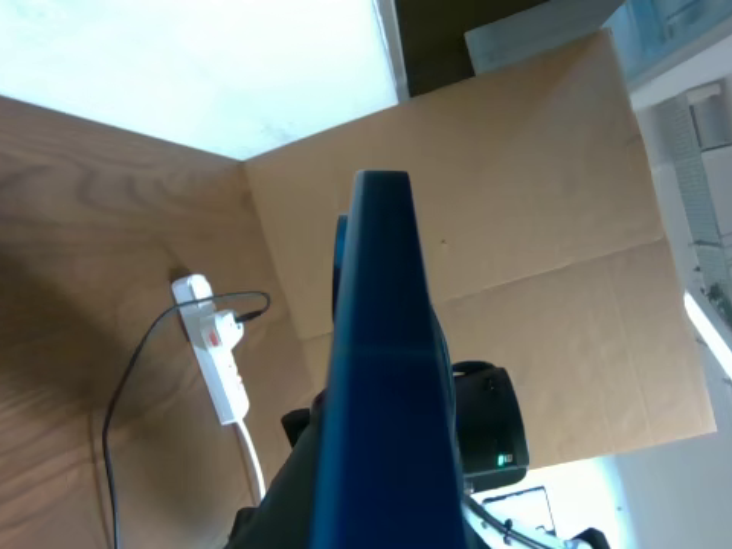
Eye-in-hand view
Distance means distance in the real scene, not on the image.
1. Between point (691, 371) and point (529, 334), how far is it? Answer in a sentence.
They're about 32.9 centimeters apart.
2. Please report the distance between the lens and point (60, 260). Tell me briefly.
About 47.6 centimeters.
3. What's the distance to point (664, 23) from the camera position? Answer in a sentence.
It's 330.4 centimeters away.
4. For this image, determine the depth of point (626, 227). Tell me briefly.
About 98.0 centimeters.
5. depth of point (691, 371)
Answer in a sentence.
The depth is 100.4 centimeters.
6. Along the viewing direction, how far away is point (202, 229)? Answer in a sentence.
I'd say 80.1 centimeters.
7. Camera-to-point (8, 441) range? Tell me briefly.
36.7 centimeters, roughly.
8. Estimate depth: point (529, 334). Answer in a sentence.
That's 103.7 centimeters.
